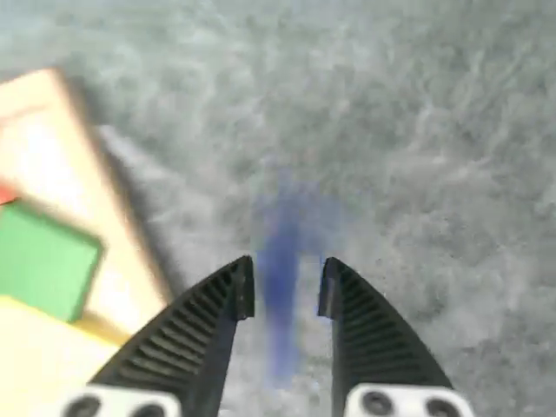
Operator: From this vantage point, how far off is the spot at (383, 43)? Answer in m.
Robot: 0.129 m from the camera.
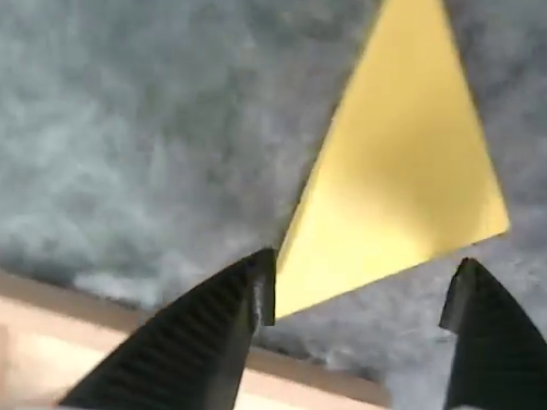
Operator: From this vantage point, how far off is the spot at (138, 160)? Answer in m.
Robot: 0.126 m from the camera.
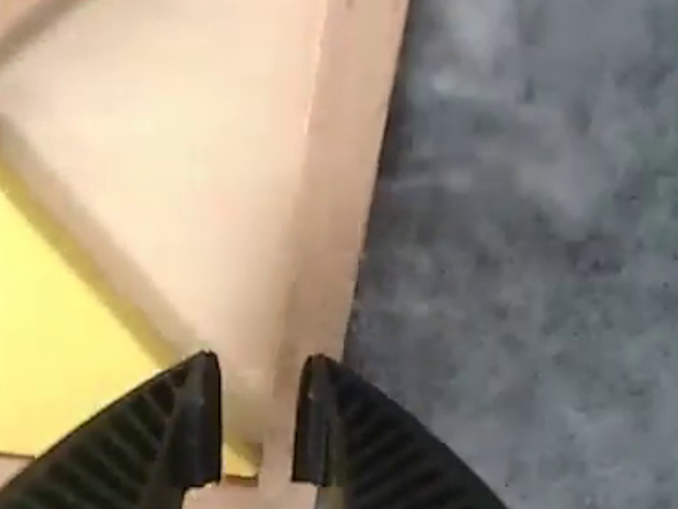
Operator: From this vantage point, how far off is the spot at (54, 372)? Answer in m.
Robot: 0.127 m from the camera.
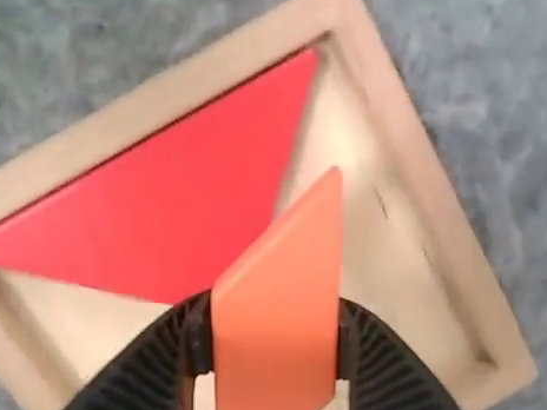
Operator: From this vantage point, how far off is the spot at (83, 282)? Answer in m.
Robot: 0.136 m from the camera.
